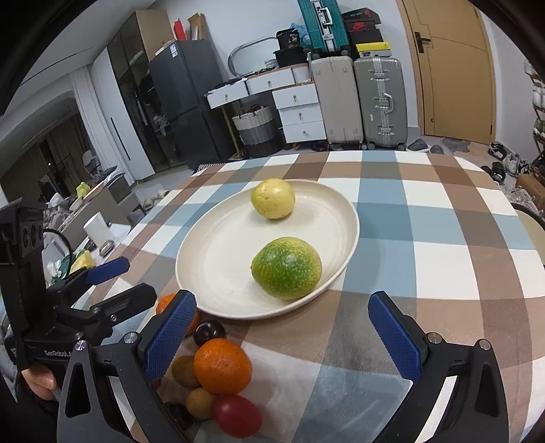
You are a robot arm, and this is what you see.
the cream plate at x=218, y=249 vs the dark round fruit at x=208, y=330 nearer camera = dark round fruit
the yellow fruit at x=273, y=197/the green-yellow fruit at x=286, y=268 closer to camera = green-yellow fruit
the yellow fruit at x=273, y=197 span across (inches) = 2.1
